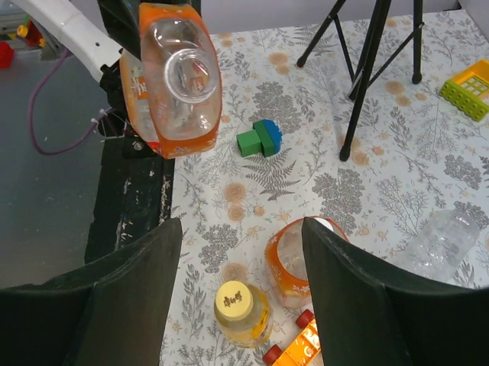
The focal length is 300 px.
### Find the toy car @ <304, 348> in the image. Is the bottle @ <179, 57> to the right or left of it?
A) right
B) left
B) left

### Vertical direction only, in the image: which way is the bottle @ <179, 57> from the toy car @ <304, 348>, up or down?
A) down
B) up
B) up

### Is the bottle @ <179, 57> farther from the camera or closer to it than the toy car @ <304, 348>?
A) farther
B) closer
B) closer

